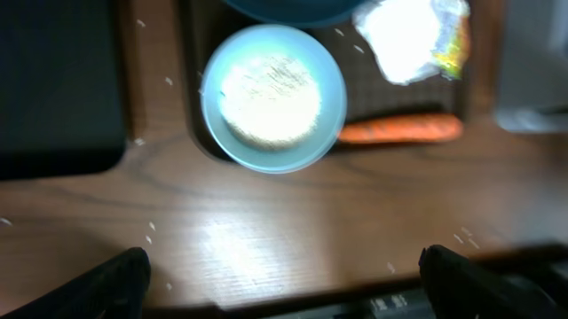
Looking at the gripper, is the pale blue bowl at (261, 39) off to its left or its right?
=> Left, judging by the image.
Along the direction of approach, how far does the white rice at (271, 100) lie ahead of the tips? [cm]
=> Roughly 20.1 cm ahead of the tips.
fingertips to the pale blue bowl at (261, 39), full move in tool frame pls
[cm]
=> Go 2.1 cm left, 5.7 cm up and 19.3 cm forward.
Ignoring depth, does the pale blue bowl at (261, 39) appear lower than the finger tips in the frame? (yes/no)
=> No.
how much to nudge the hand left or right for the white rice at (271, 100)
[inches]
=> I'd say 0.5 in left.
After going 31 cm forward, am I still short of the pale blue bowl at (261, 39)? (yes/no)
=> no
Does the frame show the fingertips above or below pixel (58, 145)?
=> The fingertips appear below pixel (58, 145) in the frame.
